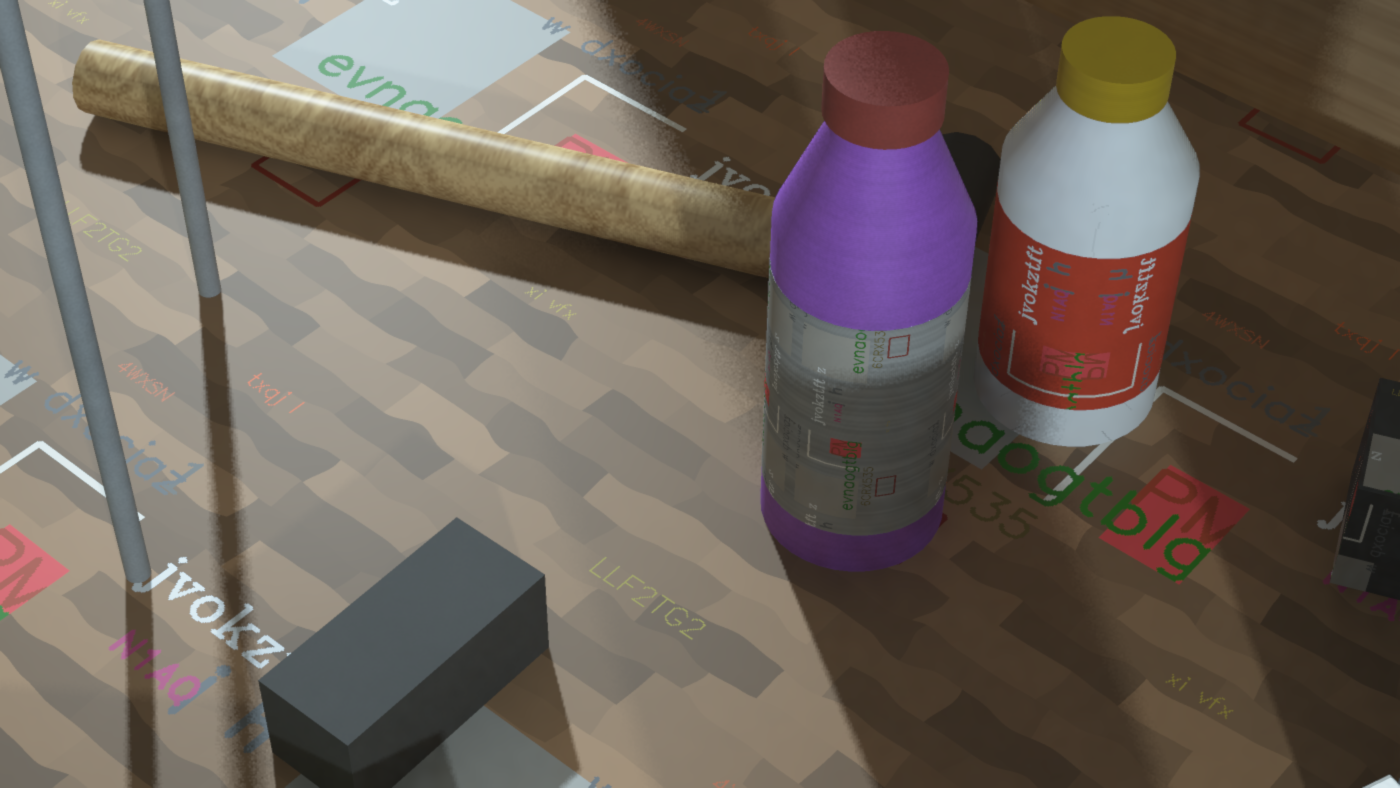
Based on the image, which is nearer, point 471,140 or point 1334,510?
point 1334,510

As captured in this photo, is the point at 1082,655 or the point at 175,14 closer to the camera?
the point at 1082,655

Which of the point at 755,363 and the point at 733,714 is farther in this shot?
the point at 755,363

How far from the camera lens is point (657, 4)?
2.761 feet

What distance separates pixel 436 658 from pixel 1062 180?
208 millimetres

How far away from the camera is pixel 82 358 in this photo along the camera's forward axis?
23.02 inches

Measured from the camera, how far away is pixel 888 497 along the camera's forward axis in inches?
24.81

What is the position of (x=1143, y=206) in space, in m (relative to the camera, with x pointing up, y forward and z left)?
(0.050, 0.626, -0.118)

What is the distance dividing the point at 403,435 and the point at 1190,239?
10.25 inches

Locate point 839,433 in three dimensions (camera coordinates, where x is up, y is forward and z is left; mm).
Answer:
(-10, 613, -36)

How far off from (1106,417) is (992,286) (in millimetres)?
52

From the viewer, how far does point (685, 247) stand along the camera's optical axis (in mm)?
729

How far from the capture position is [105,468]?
0.613 m

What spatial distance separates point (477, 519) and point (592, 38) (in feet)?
0.757

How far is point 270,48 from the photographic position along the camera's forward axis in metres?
0.820

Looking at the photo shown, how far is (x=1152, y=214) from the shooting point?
0.627m

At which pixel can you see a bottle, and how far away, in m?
(1087, 242), 0.631 m

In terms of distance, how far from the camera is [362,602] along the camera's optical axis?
0.602 meters
